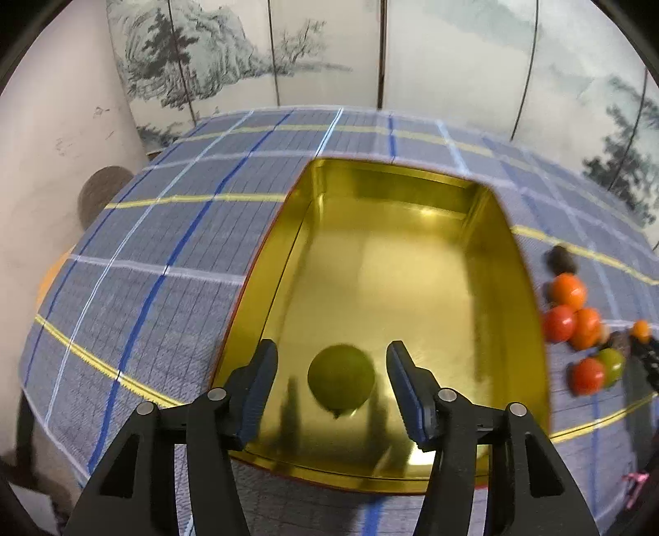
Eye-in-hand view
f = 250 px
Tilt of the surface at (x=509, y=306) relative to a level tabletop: 89 degrees
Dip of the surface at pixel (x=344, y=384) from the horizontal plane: 27 degrees
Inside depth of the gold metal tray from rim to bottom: 0.042 meters
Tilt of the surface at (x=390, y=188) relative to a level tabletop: 89 degrees
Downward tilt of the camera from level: 52 degrees
